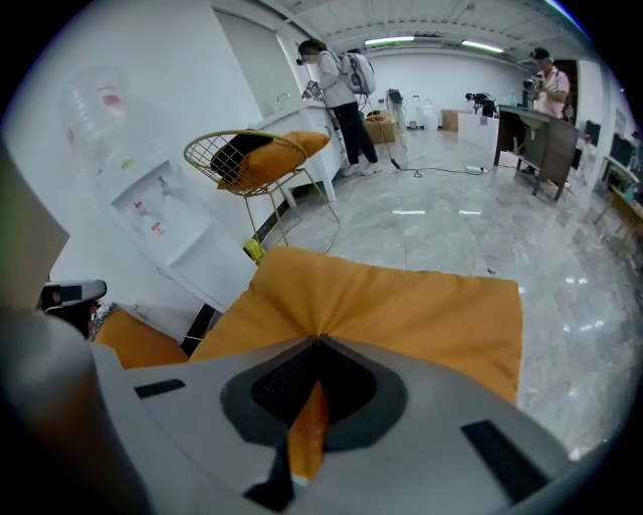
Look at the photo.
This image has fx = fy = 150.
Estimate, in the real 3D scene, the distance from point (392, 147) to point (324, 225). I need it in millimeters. 2278 mm
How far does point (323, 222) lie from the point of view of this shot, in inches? 41.4 in
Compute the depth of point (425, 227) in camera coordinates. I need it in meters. 0.735 m
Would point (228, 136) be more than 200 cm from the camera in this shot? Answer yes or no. no
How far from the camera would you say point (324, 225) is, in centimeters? 102.5 cm
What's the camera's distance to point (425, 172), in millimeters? 1169 mm
